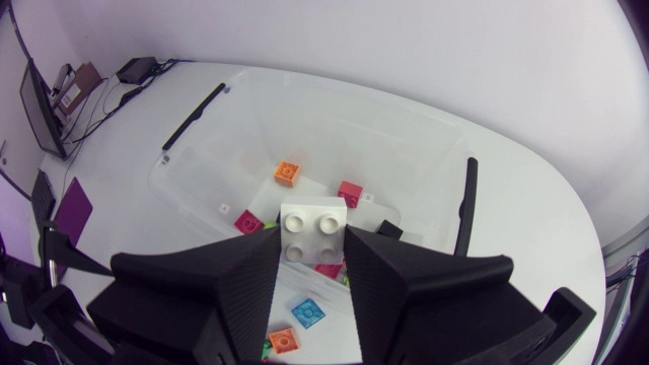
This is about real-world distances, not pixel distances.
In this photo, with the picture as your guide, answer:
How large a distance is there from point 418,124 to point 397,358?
0.210 meters

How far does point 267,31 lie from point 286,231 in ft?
1.760

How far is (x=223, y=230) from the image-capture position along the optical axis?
0.516 feet

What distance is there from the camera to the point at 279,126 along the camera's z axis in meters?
0.310

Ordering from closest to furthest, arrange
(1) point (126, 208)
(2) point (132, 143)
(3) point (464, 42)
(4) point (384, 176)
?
(4) point (384, 176)
(3) point (464, 42)
(1) point (126, 208)
(2) point (132, 143)

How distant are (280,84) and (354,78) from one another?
0.310 metres

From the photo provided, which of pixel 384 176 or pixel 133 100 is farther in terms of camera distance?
pixel 133 100

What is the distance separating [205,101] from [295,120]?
11.5cm

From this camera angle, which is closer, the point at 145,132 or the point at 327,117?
the point at 327,117

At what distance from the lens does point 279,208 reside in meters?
0.352

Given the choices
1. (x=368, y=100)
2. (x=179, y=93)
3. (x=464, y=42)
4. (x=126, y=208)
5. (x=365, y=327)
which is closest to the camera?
(x=365, y=327)

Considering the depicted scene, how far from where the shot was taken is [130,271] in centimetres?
3.9

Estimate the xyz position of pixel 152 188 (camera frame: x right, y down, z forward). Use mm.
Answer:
(-156, 16, 181)

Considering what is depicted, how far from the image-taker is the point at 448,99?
0.435m

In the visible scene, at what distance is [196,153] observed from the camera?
0.235 metres

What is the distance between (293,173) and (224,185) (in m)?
0.116

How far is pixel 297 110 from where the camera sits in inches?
10.77

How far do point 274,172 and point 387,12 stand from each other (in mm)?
367

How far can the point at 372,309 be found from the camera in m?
0.064

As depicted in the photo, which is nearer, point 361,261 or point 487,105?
point 361,261

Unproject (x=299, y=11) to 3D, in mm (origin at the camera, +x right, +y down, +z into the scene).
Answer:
(-34, -343, 411)

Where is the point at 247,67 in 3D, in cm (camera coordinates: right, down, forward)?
(-19.0, -29.3, 58.8)

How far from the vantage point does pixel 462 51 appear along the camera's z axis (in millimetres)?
332
